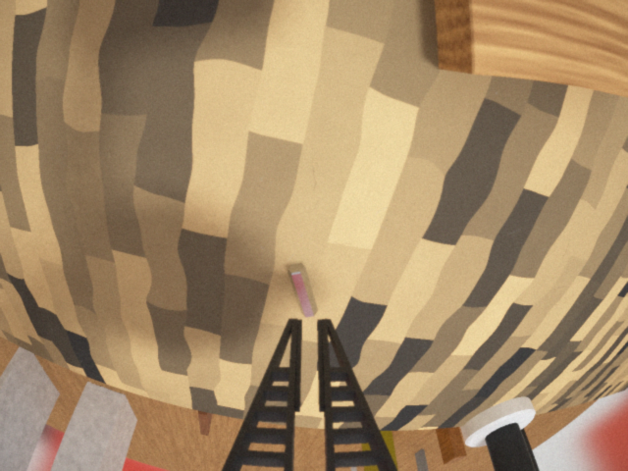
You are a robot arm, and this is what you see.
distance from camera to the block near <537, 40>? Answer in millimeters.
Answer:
72 mm
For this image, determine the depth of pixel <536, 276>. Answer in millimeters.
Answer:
164 mm
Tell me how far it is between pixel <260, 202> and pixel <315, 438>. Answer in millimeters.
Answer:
2574 mm
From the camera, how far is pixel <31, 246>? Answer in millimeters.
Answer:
148 mm
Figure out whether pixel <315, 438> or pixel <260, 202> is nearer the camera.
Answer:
pixel <260, 202>
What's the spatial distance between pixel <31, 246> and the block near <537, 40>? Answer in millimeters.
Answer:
281 mm
